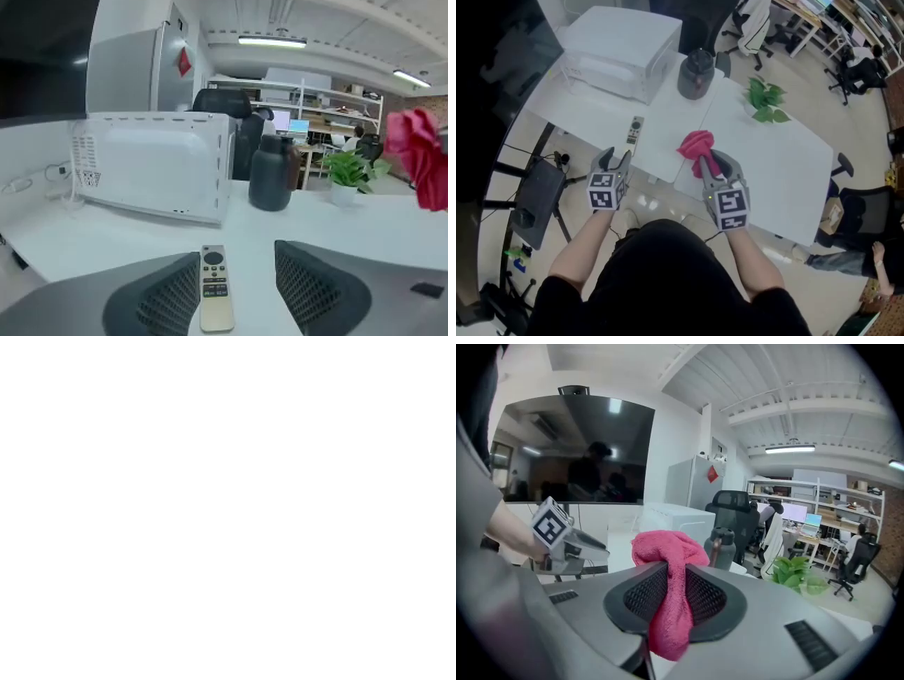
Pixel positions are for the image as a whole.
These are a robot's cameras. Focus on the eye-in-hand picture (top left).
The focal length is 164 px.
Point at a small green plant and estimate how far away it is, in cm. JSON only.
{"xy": [349, 173], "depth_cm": 52.1}
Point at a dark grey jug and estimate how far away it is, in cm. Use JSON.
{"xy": [270, 171], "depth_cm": 44.7}
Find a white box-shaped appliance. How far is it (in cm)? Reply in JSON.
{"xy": [152, 164], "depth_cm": 33.1}
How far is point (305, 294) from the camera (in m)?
0.075
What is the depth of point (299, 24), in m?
2.388
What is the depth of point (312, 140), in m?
3.623
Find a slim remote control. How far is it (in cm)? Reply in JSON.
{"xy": [215, 287], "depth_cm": 21.2}
